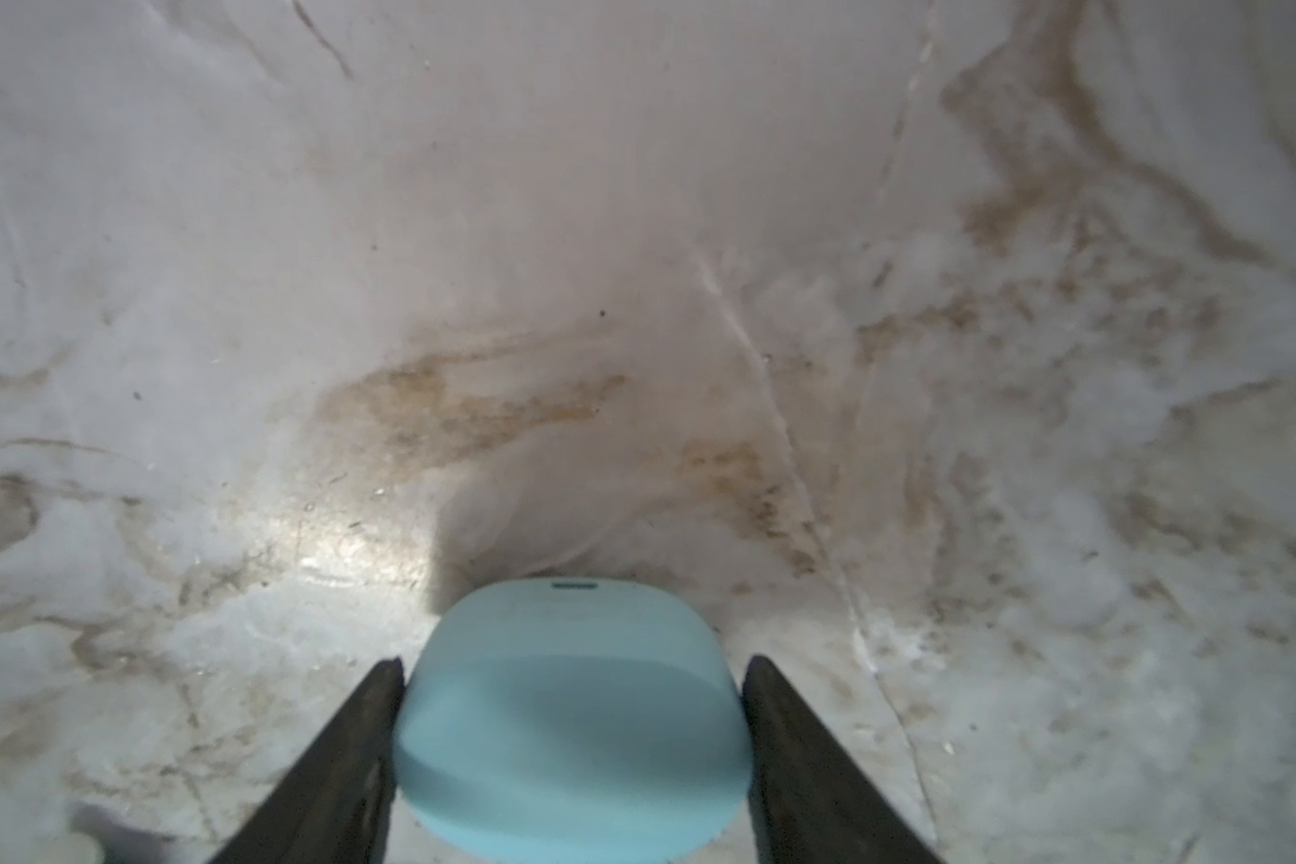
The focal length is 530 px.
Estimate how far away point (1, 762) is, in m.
0.120
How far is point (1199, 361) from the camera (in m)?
0.092
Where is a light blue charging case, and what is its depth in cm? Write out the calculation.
Pixel: (572, 733)
Opposite edges: (397, 721), (745, 721)
Size in the image = 745 - 397 = 348 px
Actual size ~ 5.4 cm
Depth = focal length * actual size / size in the image = 530 * 5.4 / 348 = 8.2 cm
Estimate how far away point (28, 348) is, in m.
0.096
